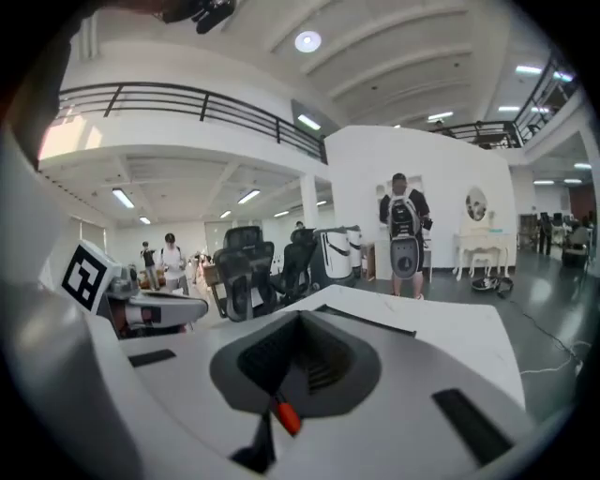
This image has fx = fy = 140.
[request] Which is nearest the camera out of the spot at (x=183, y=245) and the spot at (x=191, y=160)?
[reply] The spot at (x=191, y=160)
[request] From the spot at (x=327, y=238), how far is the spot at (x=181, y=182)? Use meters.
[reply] 3.26 m
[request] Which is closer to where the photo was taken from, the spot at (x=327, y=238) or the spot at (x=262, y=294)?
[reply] The spot at (x=262, y=294)
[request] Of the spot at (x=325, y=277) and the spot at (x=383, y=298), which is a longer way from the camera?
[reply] The spot at (x=325, y=277)
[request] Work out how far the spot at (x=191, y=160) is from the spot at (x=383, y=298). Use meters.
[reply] 3.08 m
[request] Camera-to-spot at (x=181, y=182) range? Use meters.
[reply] 2.37 m
